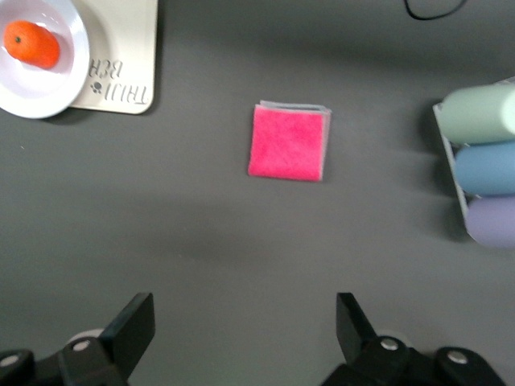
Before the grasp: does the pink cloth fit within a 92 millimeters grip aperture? No
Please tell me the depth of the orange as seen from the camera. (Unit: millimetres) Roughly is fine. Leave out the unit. 481
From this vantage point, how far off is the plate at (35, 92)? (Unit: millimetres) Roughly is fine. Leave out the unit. 538
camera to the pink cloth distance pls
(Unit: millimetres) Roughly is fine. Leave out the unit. 495
